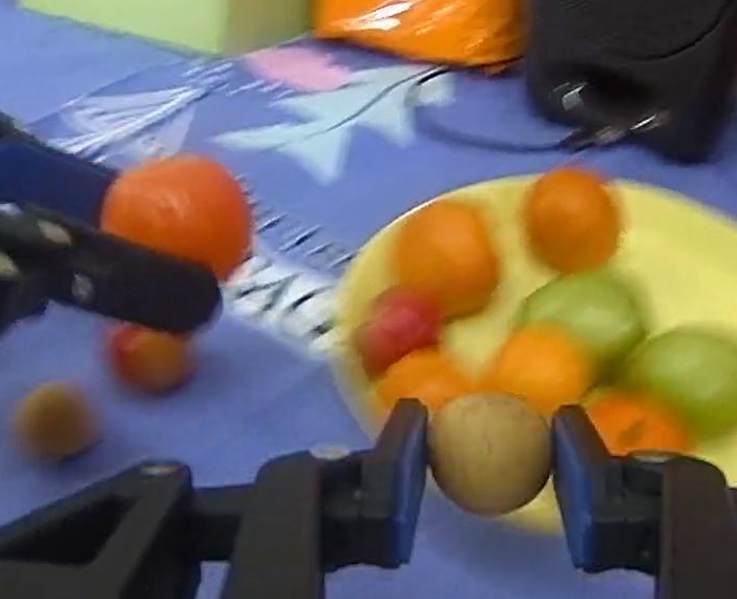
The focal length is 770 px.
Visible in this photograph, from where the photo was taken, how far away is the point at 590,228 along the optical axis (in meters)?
0.30

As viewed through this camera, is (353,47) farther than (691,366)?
Yes

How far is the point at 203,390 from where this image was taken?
27.3cm

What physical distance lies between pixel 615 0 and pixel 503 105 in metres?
0.10

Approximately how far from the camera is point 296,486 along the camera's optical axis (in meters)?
0.09

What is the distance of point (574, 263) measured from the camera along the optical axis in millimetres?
307

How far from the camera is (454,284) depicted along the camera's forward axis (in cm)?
28.3

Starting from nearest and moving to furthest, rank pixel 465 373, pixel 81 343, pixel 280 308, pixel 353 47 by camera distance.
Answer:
pixel 465 373 → pixel 81 343 → pixel 280 308 → pixel 353 47

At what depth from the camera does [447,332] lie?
0.960ft

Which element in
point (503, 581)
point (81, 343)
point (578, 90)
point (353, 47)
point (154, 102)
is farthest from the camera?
point (353, 47)

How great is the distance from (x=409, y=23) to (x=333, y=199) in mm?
179

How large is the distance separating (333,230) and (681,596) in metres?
0.30

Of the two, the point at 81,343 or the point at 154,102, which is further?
the point at 154,102

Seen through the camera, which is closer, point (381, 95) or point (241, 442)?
point (241, 442)

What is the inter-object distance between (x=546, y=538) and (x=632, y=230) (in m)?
0.17

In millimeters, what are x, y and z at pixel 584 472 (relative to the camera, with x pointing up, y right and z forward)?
(-25, 30, 105)

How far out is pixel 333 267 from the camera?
1.083ft

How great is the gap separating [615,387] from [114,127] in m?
0.32

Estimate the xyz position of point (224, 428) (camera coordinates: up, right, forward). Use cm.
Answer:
(-4.3, -4.9, 25.8)

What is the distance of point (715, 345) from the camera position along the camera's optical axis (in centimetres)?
23.0

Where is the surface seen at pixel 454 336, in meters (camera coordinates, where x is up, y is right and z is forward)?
(-0.014, 0.032, 0.291)

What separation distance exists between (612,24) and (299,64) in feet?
0.70

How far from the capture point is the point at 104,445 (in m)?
0.25
